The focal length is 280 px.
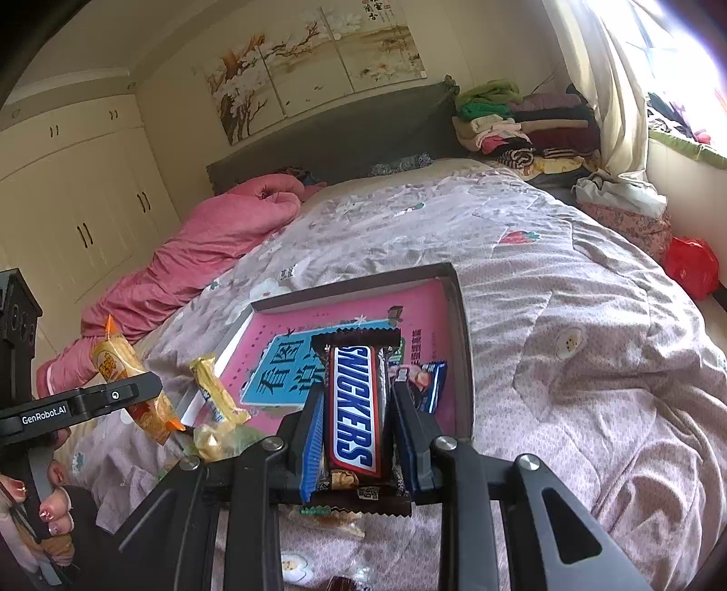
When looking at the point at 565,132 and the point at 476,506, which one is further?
the point at 565,132

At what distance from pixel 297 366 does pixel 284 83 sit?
248.6 cm

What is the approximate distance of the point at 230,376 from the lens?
327mm

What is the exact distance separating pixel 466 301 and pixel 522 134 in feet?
5.075

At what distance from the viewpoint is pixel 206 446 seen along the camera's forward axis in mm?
177

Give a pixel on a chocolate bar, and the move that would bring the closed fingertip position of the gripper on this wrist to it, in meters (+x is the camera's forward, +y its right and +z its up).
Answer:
[357, 409], offset (-0.027, -0.002, 0.002)

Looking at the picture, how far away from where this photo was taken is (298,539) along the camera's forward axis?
5.93 inches

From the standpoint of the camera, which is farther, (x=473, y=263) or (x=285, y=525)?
(x=473, y=263)

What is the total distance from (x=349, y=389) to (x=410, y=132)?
2.066 metres

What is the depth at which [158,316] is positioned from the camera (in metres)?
0.659

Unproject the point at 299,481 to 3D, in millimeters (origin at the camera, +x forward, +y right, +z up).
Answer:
(67, -17, -45)

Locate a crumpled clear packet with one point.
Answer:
[223, 439]

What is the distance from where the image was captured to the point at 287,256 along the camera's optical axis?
0.637 m

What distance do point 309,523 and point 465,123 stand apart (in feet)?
6.389

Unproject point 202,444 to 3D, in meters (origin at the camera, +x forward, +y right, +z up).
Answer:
(0.179, -0.124, -0.100)

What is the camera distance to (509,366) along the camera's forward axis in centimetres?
20.7

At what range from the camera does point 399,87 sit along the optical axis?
1.599m

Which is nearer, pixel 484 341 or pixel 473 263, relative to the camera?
pixel 484 341

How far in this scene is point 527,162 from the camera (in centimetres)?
111.9
